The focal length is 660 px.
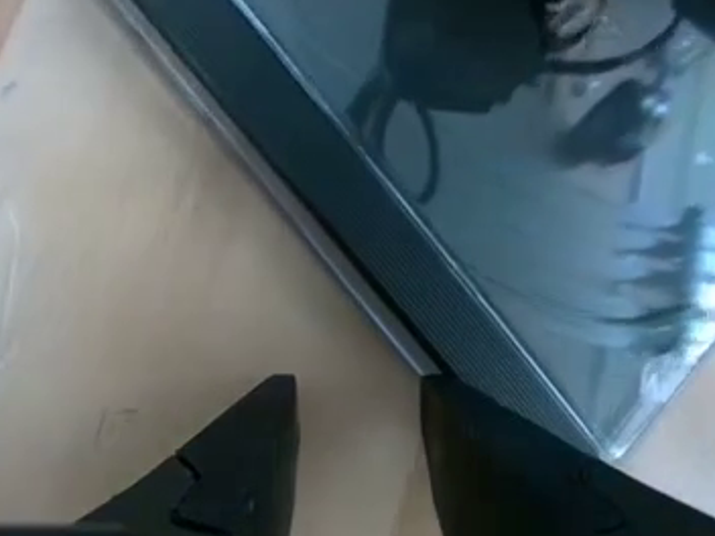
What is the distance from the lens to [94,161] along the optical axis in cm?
10.4

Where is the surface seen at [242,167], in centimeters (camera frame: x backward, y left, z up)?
(-11.4, 2.0, 1.7)

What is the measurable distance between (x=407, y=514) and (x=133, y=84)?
0.088 meters

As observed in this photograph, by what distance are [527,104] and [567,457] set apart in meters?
0.073

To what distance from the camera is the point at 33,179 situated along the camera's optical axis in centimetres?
10.0

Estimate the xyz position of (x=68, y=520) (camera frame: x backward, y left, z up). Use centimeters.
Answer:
(-9.6, 4.4, -3.9)

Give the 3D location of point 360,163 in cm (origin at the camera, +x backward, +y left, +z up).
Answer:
(-11.5, 0.0, 1.8)

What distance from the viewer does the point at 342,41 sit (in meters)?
0.115

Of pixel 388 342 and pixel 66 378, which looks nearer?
pixel 66 378

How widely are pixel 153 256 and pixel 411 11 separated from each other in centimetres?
6.3

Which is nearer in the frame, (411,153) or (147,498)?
(147,498)

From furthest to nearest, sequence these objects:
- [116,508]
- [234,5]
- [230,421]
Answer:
[234,5] → [230,421] → [116,508]

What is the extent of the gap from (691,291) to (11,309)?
126 millimetres

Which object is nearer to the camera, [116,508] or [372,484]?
[116,508]

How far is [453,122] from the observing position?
0.120 meters

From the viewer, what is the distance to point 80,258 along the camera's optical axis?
0.101 meters

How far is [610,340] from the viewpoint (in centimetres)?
12.8

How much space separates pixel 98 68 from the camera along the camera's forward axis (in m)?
0.107

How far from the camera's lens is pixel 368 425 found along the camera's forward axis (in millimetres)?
116

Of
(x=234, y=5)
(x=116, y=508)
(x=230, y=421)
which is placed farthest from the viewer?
(x=234, y=5)

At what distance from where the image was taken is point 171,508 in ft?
0.199

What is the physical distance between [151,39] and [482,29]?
0.059 meters

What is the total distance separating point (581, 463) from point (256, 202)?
0.067 metres
